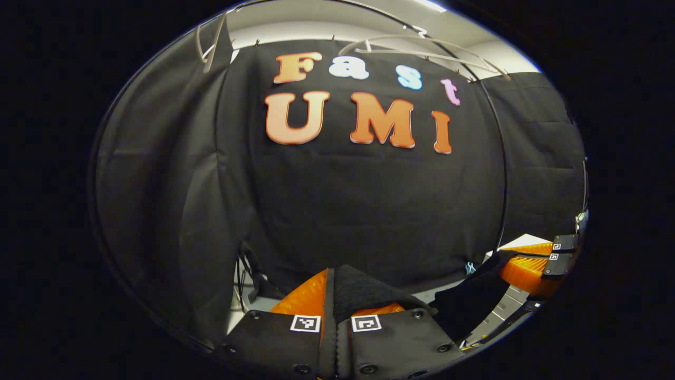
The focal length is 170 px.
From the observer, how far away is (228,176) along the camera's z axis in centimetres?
68.4

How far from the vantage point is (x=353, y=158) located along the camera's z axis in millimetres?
736

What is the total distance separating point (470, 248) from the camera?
0.830 metres

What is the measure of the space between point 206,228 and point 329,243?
0.571 m

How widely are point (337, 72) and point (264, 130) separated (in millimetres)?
541

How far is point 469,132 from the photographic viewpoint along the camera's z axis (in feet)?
2.523

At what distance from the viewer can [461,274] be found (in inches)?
33.58

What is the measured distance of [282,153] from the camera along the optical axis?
712mm

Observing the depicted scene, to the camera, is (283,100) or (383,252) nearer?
(283,100)

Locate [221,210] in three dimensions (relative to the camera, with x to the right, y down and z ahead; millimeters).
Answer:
(-529, 93, 636)

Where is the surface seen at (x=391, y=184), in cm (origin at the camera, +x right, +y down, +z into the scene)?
(25.5, -4.0, 76.0)

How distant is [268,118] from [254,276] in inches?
35.35

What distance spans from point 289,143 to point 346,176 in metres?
0.307

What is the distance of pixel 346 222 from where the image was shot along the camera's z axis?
2.498 ft

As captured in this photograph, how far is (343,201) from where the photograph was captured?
2.463ft

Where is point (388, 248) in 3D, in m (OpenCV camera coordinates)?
(0.265, 0.327, 0.791)

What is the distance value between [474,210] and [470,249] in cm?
32.4

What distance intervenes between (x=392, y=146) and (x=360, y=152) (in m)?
0.164

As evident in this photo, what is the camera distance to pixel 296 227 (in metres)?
0.752
